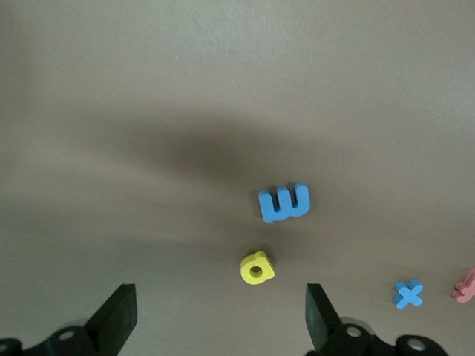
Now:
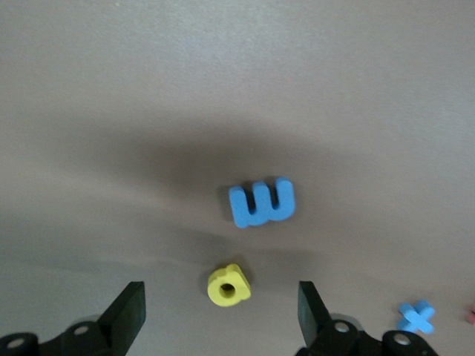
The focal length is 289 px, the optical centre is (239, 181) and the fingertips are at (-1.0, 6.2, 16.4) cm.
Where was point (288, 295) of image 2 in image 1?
[305, 275]
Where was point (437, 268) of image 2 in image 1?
[425, 252]
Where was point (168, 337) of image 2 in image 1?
[207, 308]
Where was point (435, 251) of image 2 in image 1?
[424, 238]
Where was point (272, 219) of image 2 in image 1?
[292, 215]
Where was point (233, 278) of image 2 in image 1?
[261, 262]
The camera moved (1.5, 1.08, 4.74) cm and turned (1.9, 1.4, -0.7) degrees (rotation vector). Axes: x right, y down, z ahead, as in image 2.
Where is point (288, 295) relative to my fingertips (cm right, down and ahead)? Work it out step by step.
Match in image 1: (305, 275)
Lens distortion: small
With the camera's turn undone = (305, 275) rotated by (-1.9, -1.4, 0.7) degrees = (297, 286)
Parallax in x = 297 - 288 = 9 px, too small to triangulate
Depth by eye ≈ 19.7 cm
Right of the camera = (x - centre x) · depth / focal length = (288 - 239) · 19.7 / 289 = 3.3 cm
Down from the camera = (y - centre y) · depth / focal length = (295 - 181) · 19.7 / 289 = 7.8 cm
From the fingertips = (right, down, depth) - fingertips = (3.3, 7.8, 19.7) - (-1.0, 6.2, 16.4) = (4.3, 1.6, 3.3) cm
Between the fingers? no
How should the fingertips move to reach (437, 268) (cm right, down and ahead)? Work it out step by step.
Match in image 1: (425, 252)
Lens distortion: small
With the camera's turn undone = (425, 252) rotated by (-1.9, -1.4, 0.7) degrees = (416, 263)
Parallax in x = 416 - 437 = -21 px
Pixels from centre = 416 - 239 = 177 px
Depth = (focal length · move right - pixels from centre · move ahead) / parallax = (289 · 1.5 - 177 · 4.74) / (-21) = (433.5 - 838.98) / (-21) = -405.48 / (-21) = 19.3 cm
Right of the camera ≈ 13.4 cm
Down from the camera ≈ 5.9 cm
From the fingertips = (right, down, depth) - fingertips = (13.4, 5.9, 19.3) - (-1.0, 6.2, 16.4) = (14.4, -0.3, 2.9) cm
Between the fingers? no
